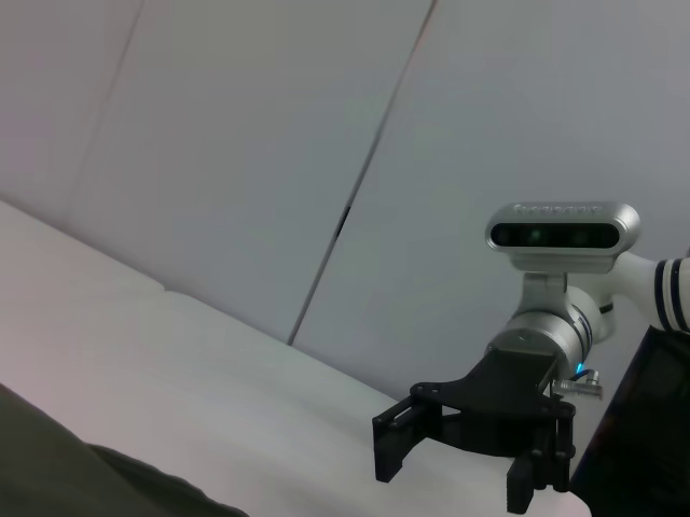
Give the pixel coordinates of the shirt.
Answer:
[86, 479]

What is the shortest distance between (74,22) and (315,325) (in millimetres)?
539

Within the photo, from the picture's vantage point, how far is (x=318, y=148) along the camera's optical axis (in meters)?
0.846

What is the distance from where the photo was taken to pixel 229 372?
694 mm

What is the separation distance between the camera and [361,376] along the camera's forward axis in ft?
2.805

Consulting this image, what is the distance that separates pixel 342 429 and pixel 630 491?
144.2 cm

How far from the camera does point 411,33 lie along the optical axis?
80.7 cm

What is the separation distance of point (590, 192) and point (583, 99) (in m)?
0.107

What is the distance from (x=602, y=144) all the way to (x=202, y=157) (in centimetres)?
50.3

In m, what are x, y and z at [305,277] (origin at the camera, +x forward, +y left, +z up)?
(0.865, 0.042, -0.019)

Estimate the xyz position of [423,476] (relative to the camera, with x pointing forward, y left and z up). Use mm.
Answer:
(642, -83, -208)

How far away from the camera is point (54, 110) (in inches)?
37.05

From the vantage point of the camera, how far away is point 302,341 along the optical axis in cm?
87.2

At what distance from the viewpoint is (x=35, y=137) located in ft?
3.123

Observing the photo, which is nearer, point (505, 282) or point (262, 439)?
point (262, 439)

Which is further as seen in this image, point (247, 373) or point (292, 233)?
point (292, 233)

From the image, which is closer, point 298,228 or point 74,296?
point 74,296

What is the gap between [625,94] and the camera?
0.749 m
